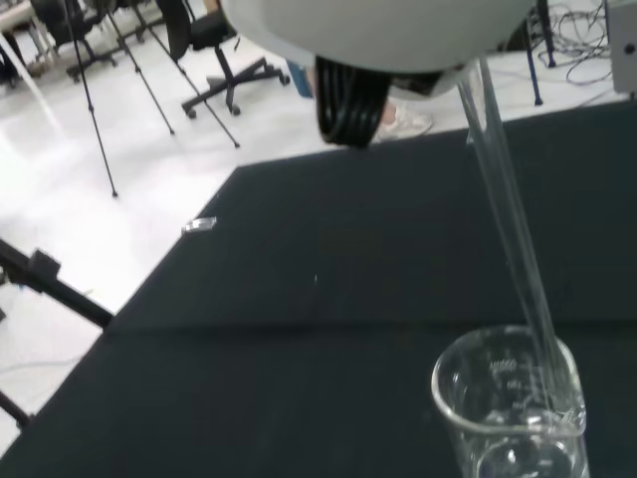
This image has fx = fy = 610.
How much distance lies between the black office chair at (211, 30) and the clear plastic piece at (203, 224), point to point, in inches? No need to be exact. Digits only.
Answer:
106
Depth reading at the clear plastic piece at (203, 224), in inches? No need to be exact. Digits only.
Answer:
30
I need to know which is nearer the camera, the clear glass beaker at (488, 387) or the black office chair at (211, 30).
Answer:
clear glass beaker
